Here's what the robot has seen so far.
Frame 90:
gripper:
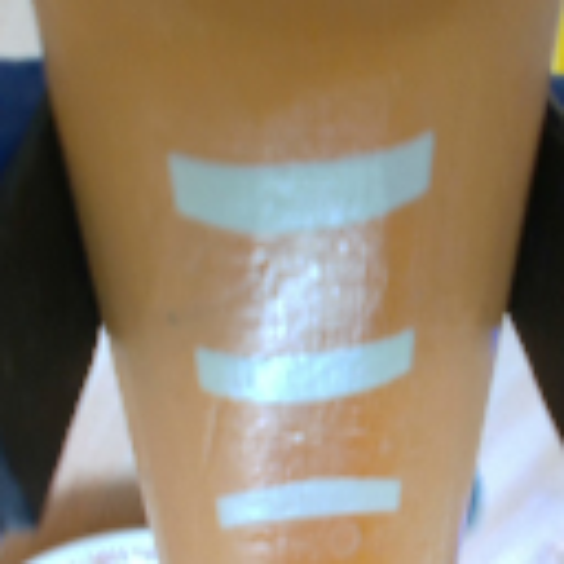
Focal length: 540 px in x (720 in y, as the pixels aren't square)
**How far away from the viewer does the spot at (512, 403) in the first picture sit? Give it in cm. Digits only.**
32.8

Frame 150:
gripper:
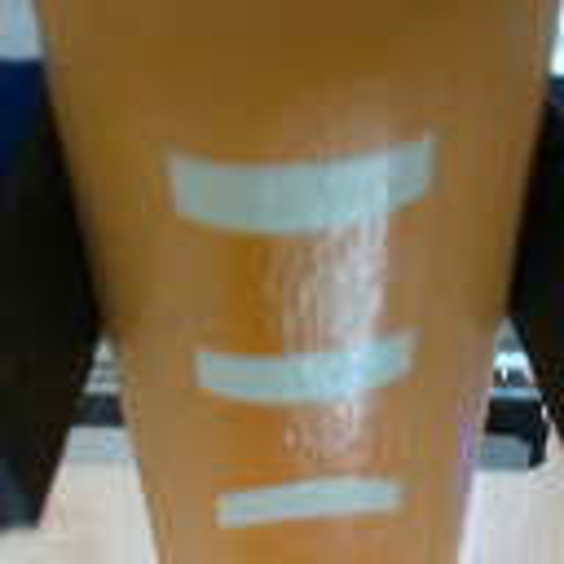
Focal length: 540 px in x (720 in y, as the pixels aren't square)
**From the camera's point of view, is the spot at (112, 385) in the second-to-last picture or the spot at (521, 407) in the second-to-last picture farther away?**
spot at (521, 407) in the second-to-last picture

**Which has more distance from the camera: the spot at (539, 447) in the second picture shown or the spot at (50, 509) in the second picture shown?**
spot at (50, 509) in the second picture shown

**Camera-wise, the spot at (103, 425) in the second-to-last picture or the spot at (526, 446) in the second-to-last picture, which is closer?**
spot at (103, 425) in the second-to-last picture

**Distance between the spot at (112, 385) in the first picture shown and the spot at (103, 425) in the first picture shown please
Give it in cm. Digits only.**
2.2

